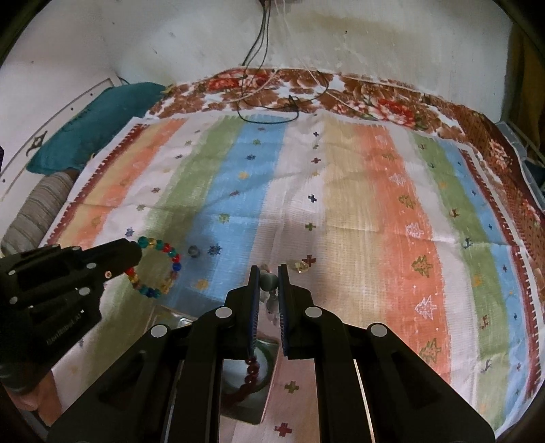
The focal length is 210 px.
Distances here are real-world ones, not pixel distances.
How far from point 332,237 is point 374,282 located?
3.65 inches

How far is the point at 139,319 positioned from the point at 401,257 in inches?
15.90

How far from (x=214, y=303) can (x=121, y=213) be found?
0.299 meters

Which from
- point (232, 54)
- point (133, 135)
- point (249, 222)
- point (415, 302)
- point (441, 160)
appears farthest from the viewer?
point (232, 54)

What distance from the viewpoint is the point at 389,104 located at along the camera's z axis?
22.65 inches

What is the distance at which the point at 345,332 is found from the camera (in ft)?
0.218

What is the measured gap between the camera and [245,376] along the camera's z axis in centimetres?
19.7

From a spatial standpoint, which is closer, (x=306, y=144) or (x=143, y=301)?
(x=143, y=301)

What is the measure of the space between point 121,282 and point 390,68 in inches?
42.86

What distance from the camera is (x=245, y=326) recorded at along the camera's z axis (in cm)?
7.4

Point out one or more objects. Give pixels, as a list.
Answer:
- mirrored tray [252, 406]

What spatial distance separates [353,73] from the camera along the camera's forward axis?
657mm

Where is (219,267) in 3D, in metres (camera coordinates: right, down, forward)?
(-0.076, 0.065, 0.292)

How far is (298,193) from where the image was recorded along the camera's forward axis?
36.3cm

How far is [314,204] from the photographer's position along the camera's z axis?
34.8cm

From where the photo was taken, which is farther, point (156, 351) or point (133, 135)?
point (133, 135)

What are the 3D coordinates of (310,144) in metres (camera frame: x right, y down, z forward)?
(0.090, -0.184, 0.465)

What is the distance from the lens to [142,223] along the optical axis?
1.144 feet
